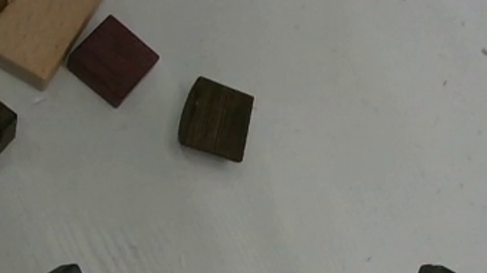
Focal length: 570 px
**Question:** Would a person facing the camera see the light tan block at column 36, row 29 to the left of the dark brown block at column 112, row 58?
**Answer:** no

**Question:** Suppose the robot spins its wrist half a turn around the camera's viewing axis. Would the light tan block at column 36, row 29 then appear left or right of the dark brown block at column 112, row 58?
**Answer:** right

